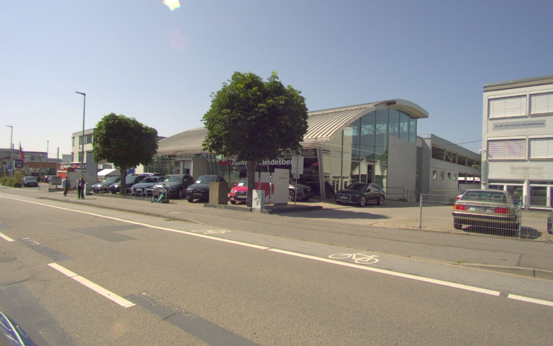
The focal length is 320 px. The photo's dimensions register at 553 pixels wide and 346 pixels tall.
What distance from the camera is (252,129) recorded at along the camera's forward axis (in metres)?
14.8

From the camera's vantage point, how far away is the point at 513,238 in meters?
8.53

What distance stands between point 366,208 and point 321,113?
12.5 m

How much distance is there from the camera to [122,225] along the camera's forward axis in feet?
35.9

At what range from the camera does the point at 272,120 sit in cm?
1472

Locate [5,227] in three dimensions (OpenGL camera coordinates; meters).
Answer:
(-8.25, -1.62, -9.46)

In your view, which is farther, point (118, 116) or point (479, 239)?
point (118, 116)

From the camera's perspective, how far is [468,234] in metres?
9.09

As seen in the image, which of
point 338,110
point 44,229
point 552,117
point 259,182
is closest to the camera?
point 44,229

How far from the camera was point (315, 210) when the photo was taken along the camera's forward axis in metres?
16.9

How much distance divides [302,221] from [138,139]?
17411 mm

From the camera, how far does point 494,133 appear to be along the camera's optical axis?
2401 cm

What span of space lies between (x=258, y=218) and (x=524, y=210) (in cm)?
856

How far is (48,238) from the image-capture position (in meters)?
7.82

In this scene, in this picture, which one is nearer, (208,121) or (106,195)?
(208,121)

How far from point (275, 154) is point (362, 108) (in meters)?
12.7

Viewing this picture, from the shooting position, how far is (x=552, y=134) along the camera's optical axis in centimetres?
2199

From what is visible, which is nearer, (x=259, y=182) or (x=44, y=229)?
(x=44, y=229)

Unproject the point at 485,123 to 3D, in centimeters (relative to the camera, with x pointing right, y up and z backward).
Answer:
(1572, 362, -2442)

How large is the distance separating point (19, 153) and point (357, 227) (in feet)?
248

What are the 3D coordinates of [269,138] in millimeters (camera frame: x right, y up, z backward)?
(-353, 1558, -14672)

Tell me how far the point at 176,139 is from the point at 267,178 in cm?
2314

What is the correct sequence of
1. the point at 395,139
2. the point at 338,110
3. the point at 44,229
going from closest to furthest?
1. the point at 44,229
2. the point at 338,110
3. the point at 395,139
